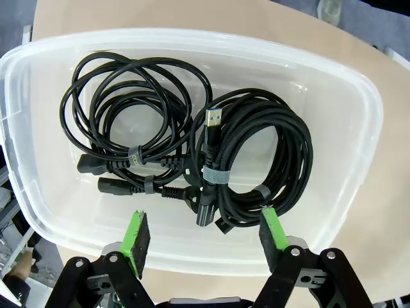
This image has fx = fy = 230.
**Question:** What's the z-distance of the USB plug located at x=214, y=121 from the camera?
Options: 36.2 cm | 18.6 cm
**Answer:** 18.6 cm

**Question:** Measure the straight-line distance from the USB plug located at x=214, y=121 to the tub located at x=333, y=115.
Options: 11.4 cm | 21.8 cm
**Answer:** 11.4 cm

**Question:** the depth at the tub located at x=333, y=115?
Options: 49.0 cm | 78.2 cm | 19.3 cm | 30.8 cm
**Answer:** 19.3 cm

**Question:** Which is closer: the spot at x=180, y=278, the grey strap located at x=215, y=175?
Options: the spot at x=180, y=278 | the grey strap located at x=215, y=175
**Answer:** the grey strap located at x=215, y=175

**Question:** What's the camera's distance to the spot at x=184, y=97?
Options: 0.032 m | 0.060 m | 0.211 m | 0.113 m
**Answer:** 0.211 m

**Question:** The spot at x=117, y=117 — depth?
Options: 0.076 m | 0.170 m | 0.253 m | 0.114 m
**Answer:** 0.253 m

